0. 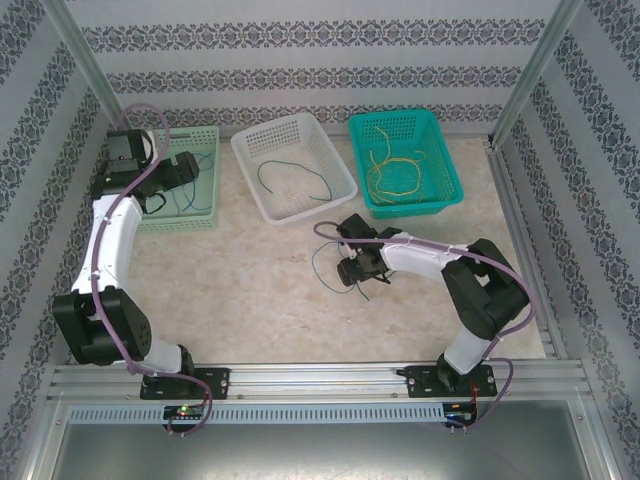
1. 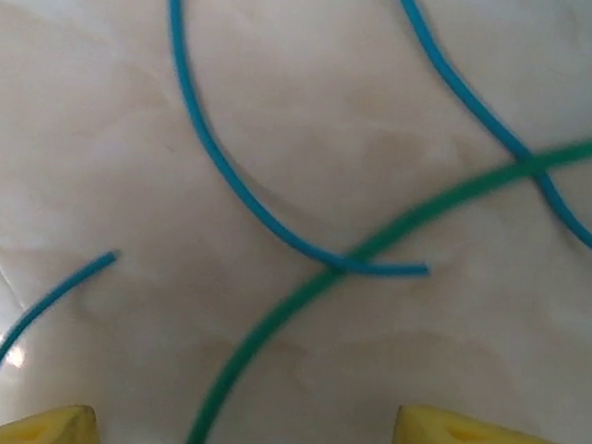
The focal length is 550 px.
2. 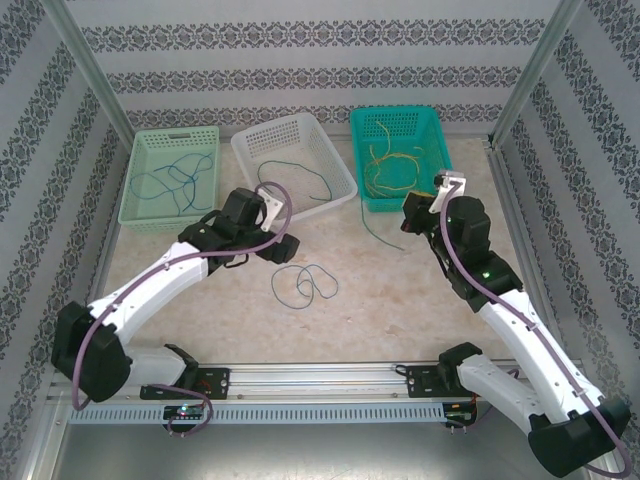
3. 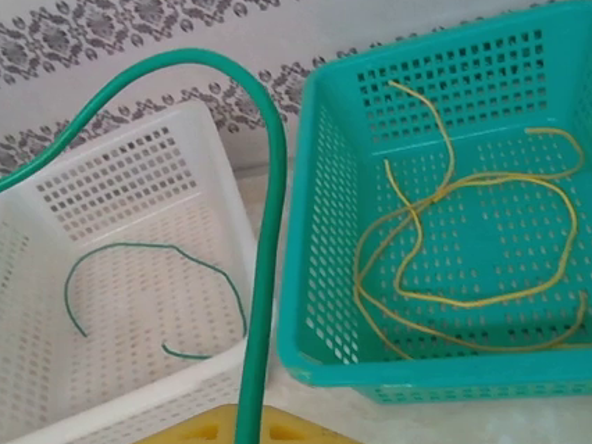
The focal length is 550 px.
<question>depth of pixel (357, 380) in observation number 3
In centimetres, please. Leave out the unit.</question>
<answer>30.1</answer>
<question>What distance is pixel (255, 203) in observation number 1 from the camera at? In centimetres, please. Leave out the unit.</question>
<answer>9.0</answer>
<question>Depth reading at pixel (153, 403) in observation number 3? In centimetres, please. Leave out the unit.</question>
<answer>33.3</answer>
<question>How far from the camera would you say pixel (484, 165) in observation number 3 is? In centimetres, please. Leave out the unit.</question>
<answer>52.9</answer>
